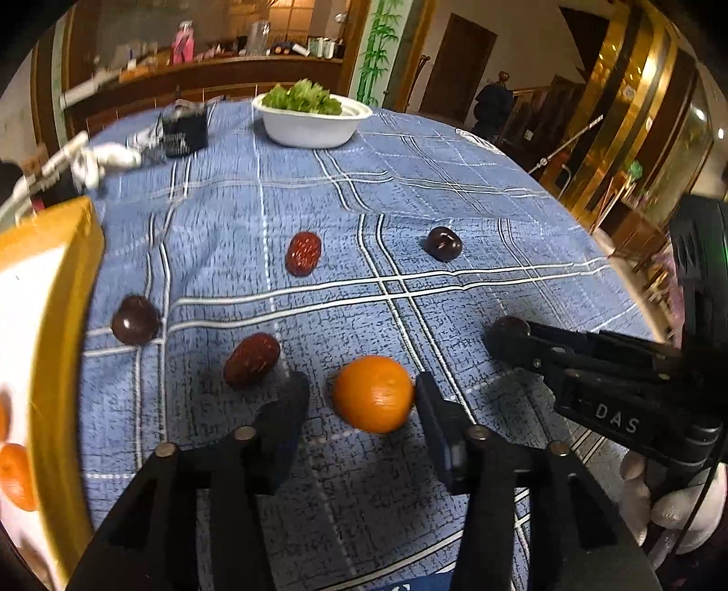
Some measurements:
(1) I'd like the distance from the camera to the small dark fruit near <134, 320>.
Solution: Somewhere near 10.8cm.
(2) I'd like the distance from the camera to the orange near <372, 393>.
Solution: Somewhere near 10.7cm.
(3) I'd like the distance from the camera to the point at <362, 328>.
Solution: Somewhere near 15.5cm.
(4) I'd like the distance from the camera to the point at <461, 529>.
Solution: Somewhere near 9.6cm.
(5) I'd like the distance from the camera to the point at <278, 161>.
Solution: Somewhere near 25.8cm.
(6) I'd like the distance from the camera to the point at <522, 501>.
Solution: Somewhere near 10.6cm.
